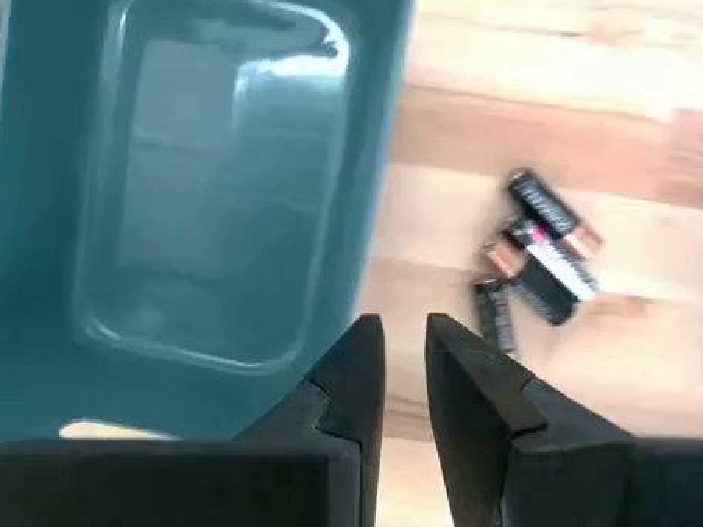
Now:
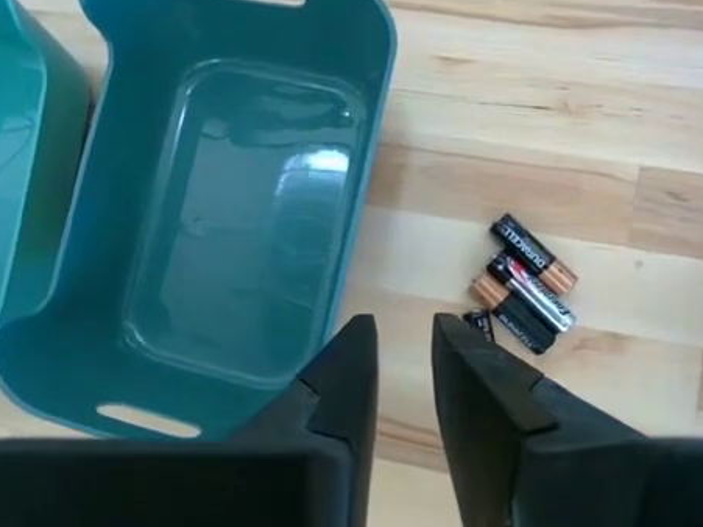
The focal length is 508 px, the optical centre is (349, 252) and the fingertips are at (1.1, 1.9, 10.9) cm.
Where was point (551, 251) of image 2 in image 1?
[574, 212]
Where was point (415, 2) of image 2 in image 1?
out of view
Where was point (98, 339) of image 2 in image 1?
[51, 336]
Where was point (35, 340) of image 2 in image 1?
out of view
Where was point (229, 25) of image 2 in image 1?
out of view
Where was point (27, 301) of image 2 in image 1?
out of view
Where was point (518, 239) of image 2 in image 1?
[538, 200]
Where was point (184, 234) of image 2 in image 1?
[138, 185]
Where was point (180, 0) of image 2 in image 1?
out of view
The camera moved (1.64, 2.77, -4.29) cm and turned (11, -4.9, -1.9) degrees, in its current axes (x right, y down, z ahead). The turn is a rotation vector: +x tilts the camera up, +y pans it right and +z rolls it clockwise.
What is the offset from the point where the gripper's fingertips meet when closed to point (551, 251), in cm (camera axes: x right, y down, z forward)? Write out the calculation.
Match in image 1: (574, 212)
Lens distortion: small
With the camera's turn undone = (574, 212) rotated by (-11, 4.9, 1.9) degrees = (629, 319)
Disparity in x = 629 - 551 = 78 px
Pixels from centre = 629 - 349 = 280 px
Depth = (focal length * move right - pixels from centre * move ahead) / disparity = (508 * 1.64 - 280 * (-4.29)) / 78 = (833.12 - (-1201.2)) / 78 = 2034.32 / 78 = 26.1 cm
Right of the camera = (x - centre x) * depth / focal length = (551 - 349) * 26.1 / 508 = 10.4 cm
Down from the camera = (y - centre y) * depth / focal length = (251 - 252) * 26.1 / 508 = -0.1 cm
From the fingertips = (right, down, depth) - fingertips = (10.4, -0.1, 26.1) - (1.1, 1.9, 10.9) = (9.3, -2.0, 15.2) cm
Would closing now pinch that exact spot? no
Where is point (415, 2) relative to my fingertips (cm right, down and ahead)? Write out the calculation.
Match in image 1: out of view, so can't triangulate
Depth ~ 28.0 cm
Right of the camera = (x - centre x) * depth / focal length = (415 - 349) * 28.0 / 508 = 3.6 cm
Down from the camera = (y - centre y) * depth / focal length = (2 - 252) * 28.0 / 508 = -13.8 cm
From the fingertips = (right, down, depth) - fingertips = (3.6, -13.8, 28.0) - (1.1, 1.9, 10.9) = (2.5, -15.7, 17.1) cm
Would closing now pinch that exact spot? no
